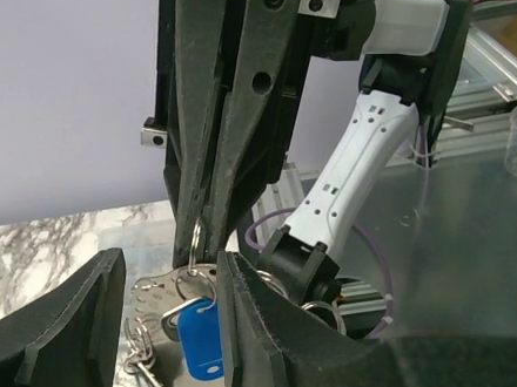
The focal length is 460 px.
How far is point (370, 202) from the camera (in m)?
0.728
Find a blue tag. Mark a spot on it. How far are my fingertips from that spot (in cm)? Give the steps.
Where the fingertips would meet: at (169, 262), depth ≈ 14.9 cm
Blue tag: at (199, 320), depth ≈ 17.9 cm
Ahead = object depth - fingertip depth = 17.9 - 14.9 = 3.0 cm
Right of the fingertips ≈ 1.0 cm
Down from the fingertips ≈ 2.7 cm
Straight-line distance = √(ahead² + right² + down²) = √(3.0² + 1.0² + 2.7²) = 4.2 cm
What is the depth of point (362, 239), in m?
0.679
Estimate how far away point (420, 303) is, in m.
0.589
